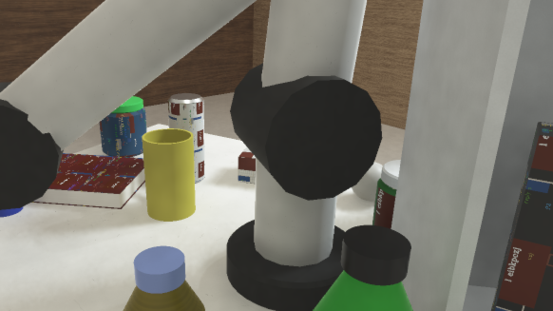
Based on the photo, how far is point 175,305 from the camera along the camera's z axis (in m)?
0.26

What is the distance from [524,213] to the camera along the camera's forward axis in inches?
13.28

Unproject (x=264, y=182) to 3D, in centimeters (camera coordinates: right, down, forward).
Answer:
(-1.2, 2.5, 42.1)

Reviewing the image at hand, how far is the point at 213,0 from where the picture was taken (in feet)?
1.21

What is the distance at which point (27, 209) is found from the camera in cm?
59.0

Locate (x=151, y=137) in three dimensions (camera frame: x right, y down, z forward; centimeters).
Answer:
(-16.7, -2.4, 58.7)

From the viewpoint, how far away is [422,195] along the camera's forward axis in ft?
1.10

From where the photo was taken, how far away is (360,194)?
64.2cm

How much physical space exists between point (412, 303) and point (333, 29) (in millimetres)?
221

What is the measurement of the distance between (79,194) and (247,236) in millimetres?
270

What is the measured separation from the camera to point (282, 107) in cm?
35.3

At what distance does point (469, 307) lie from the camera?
0.43 m

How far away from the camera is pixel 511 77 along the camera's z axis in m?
0.22

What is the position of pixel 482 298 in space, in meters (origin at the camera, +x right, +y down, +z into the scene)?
(0.198, 0.138, 0.447)
